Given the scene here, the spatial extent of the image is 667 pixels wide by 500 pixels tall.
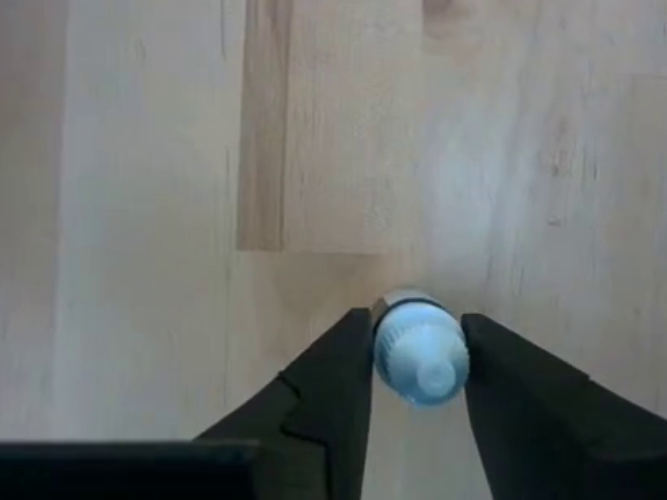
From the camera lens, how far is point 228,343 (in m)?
0.133

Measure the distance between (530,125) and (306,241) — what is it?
6.3 centimetres

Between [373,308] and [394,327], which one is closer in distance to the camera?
[394,327]

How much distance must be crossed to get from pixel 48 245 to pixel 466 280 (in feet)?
0.340

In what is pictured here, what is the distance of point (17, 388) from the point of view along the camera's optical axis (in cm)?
13.6

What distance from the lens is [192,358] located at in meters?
0.134

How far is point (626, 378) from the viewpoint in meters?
0.128

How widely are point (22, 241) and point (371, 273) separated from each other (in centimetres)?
8.7

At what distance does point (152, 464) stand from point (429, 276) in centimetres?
10.1

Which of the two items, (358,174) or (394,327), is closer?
(394,327)

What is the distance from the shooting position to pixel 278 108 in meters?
0.132

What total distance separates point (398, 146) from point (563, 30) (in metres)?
0.051

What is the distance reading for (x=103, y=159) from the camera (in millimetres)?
134

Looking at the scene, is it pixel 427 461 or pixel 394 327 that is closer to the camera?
pixel 394 327

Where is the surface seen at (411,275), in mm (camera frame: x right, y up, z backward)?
(19, -6, -130)

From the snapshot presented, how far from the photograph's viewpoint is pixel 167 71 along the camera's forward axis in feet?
0.436

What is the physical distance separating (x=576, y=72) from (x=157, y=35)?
4.12 inches

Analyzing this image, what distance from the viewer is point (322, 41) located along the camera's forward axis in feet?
0.429

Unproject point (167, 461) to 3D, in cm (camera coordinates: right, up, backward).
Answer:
(-1.1, -1.4, -3.6)

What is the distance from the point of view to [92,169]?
13.4 centimetres

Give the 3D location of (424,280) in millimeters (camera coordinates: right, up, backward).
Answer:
(23, -7, -130)
